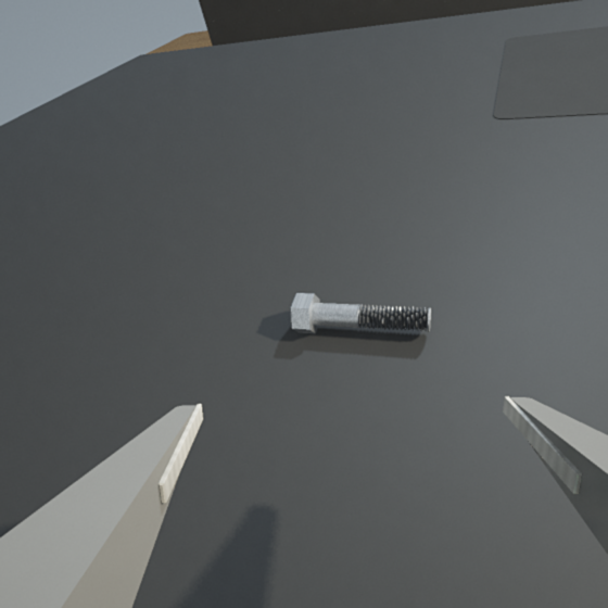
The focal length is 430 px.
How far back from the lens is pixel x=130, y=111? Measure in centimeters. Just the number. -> 60.6
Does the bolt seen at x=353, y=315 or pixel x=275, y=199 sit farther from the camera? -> pixel x=275, y=199
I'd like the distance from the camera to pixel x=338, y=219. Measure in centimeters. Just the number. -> 29.8
